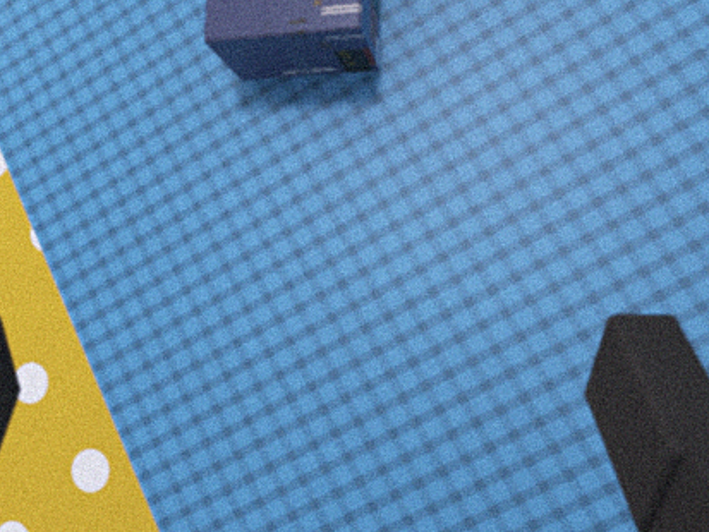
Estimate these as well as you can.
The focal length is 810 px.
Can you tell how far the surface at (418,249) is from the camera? ~28.3 cm
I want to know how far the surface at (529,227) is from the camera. ~27.7 cm
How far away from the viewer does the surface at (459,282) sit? ~27.9 cm
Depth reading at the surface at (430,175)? ~28.4 cm
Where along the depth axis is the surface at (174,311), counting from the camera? ~29.6 cm
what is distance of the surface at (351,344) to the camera ~28.4 cm
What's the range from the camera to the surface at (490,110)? ~28.3 cm
